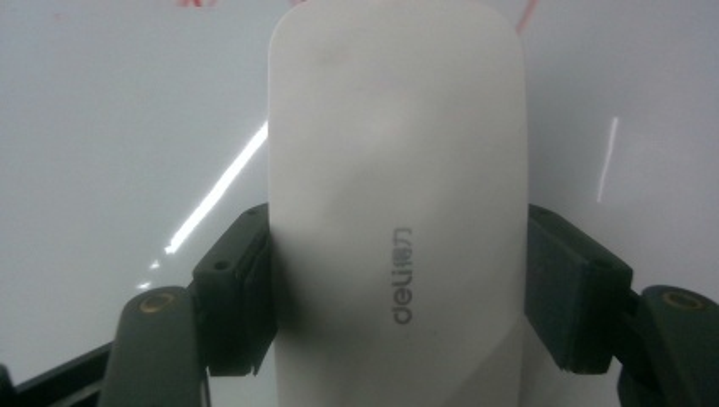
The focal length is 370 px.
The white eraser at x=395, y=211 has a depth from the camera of 0.087 m.
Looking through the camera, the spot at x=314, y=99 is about 0.087 m away.
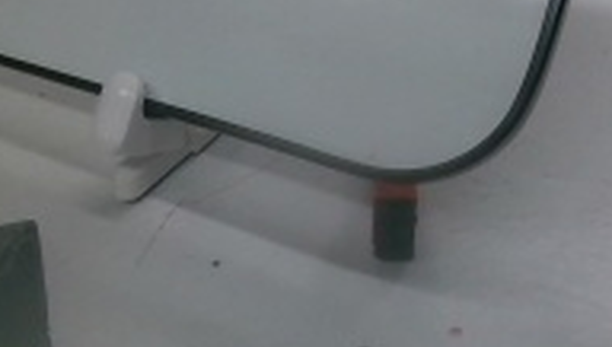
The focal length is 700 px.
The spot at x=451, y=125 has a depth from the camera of 0.154 m.
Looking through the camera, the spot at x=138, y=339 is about 0.160 m away.
